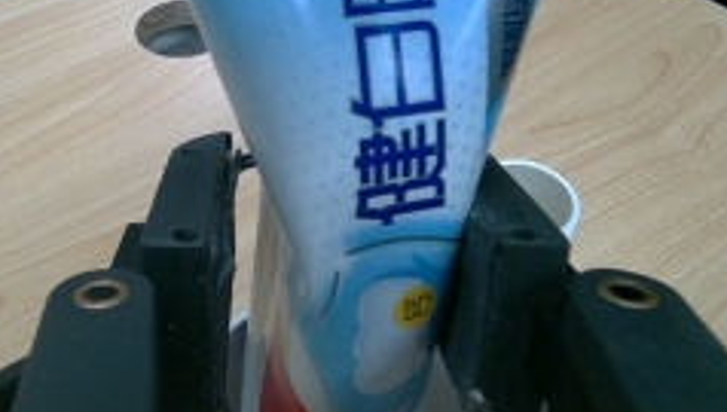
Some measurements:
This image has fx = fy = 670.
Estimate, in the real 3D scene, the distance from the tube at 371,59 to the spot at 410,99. 6mm.
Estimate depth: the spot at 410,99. 73mm.
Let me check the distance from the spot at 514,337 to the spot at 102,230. 205mm.
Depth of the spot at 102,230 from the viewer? 249mm.
